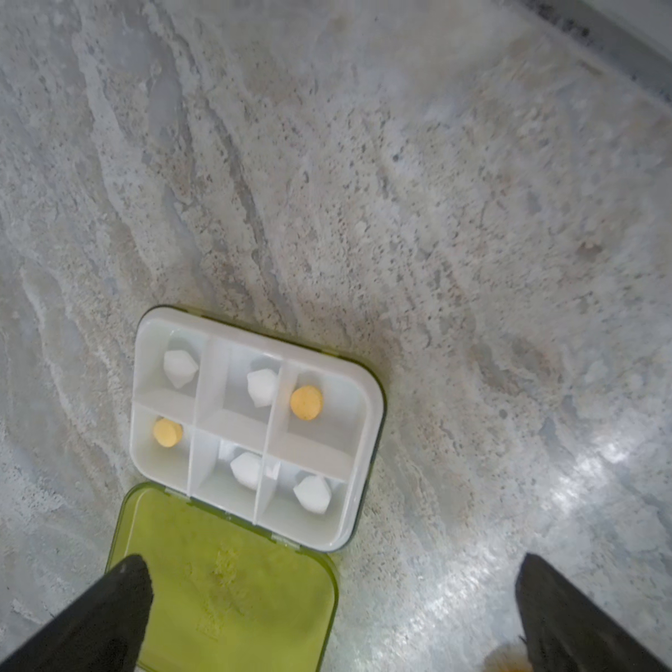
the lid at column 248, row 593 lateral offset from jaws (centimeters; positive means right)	-3.6
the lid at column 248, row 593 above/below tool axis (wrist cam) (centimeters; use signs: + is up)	-7.8
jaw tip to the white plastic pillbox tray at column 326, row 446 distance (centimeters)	5.3
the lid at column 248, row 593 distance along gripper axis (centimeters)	4.5
